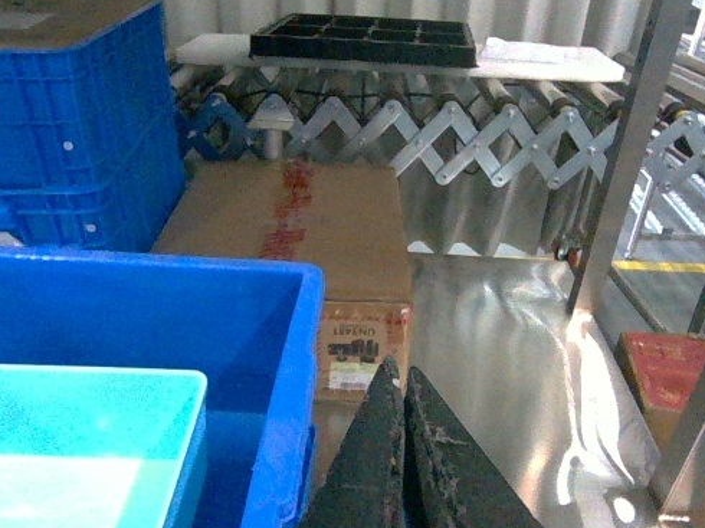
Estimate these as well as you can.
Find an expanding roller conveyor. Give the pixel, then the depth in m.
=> (478, 133), 1.065 m
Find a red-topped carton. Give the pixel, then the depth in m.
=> (674, 377), 0.986 m
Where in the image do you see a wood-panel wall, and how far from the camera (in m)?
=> I can't see the wood-panel wall here.
